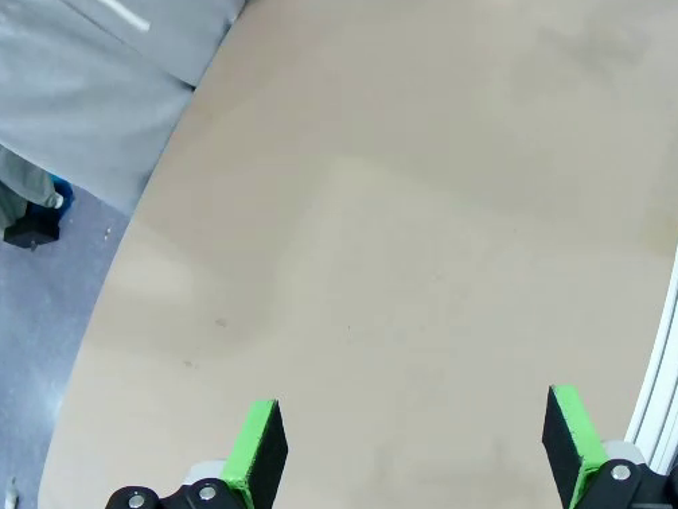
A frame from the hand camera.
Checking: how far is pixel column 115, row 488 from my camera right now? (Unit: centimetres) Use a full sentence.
In this image, the depth of pixel column 115, row 488 is roughly 47.9 centimetres.
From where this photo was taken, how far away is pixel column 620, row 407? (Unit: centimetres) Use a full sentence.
Seen from the camera, pixel column 620, row 407 lies at a depth of 35.6 centimetres.
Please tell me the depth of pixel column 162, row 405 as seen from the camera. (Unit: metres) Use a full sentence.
The distance between the lens and pixel column 162, row 405 is 0.491 metres.
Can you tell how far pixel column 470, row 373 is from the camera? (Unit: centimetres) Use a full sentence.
Pixel column 470, row 373 lies at roughly 40.7 centimetres from the camera.
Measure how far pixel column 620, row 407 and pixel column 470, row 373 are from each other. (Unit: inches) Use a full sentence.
Taking depth into account, pixel column 620, row 407 and pixel column 470, row 373 are 5.5 inches apart.
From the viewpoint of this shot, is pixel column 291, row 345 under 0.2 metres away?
no
